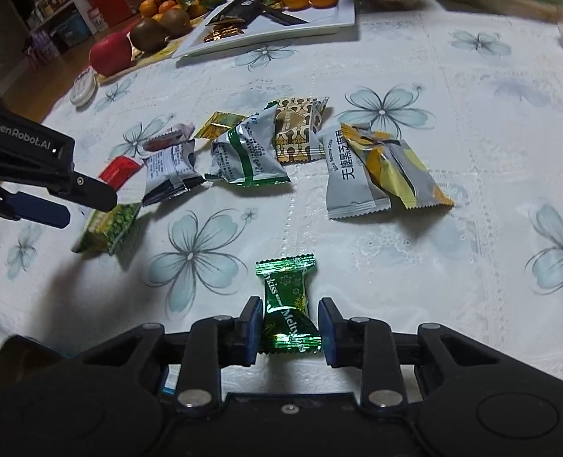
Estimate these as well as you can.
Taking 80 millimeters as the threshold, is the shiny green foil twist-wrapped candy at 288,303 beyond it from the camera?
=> Yep.
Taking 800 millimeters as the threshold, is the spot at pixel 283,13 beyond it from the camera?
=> Nope.
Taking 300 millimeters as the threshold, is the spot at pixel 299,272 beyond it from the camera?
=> Nope.
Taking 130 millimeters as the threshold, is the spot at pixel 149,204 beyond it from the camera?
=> Yep.
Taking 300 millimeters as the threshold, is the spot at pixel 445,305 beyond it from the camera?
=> Nope.
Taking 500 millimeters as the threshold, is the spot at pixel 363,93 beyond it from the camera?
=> Nope.
